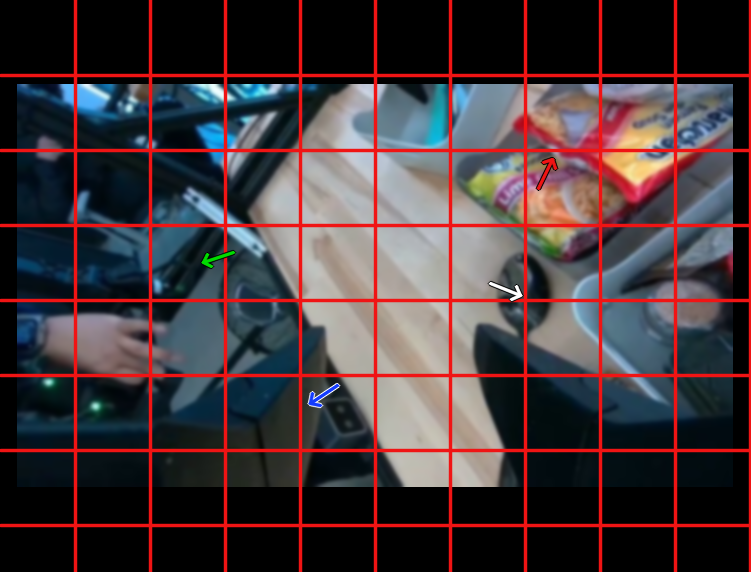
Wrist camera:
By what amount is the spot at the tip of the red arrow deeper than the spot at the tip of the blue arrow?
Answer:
19.3 cm
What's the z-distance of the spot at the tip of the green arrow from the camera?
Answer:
69.4 cm
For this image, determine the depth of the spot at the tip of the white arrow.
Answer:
31.1 cm
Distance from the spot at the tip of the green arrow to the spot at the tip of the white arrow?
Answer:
59.4 cm
